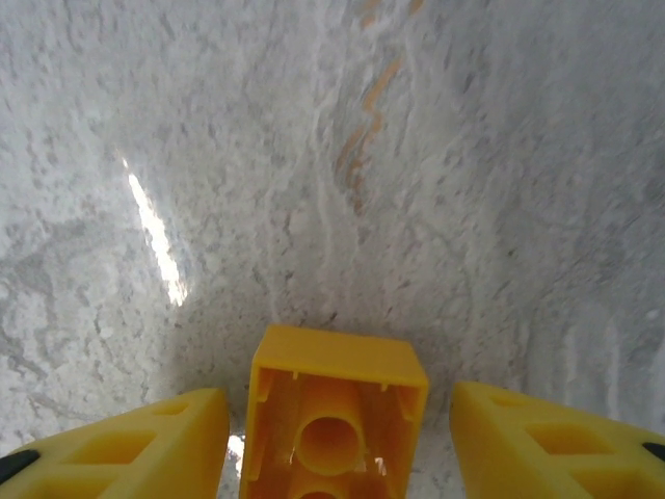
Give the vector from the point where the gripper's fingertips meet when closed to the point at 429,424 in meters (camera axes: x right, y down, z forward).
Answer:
(0.022, 0.007, 0.005)

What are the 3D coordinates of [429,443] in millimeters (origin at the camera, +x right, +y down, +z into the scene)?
(23, 48, 99)

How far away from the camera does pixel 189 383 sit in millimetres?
97

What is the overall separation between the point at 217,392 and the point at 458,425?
0.174ft

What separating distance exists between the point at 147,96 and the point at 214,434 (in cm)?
7.3

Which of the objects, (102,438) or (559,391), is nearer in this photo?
(102,438)

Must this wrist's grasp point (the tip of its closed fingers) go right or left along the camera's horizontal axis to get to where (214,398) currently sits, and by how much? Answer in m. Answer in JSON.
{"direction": "left", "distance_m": 0.026}

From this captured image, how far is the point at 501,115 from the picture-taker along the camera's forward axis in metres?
0.087

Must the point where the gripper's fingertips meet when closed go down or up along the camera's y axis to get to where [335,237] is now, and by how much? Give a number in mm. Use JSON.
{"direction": "up", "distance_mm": 38}

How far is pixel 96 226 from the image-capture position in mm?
91

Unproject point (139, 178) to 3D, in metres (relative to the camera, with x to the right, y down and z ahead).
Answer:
(-0.043, -0.016, 0.089)

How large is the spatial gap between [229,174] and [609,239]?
0.285ft

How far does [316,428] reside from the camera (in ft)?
0.269

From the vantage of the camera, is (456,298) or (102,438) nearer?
(102,438)

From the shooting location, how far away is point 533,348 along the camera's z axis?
0.313 feet

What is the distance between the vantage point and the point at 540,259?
92mm

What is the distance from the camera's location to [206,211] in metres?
0.090

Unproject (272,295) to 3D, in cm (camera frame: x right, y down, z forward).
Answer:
(-1.4, 1.0, 9.3)

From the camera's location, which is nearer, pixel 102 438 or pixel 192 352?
pixel 102 438

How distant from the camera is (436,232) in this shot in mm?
91

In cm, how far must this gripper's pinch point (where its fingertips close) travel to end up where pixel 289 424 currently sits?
1.2

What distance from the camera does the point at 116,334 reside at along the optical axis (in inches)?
3.72

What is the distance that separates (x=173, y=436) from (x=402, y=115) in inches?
2.99

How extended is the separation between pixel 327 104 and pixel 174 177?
0.037 m

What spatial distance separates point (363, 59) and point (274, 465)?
3.55 inches
